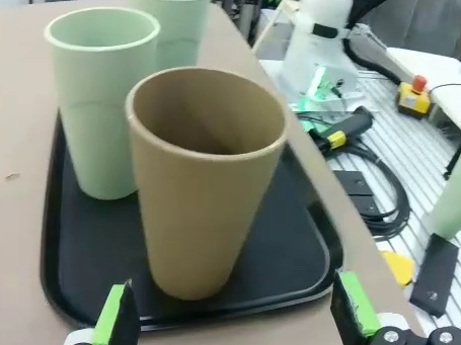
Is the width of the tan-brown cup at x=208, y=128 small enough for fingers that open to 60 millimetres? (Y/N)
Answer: N
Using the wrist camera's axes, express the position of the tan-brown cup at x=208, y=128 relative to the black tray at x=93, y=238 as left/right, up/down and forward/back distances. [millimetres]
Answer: 104 millimetres right / 86 millimetres up / 54 millimetres back
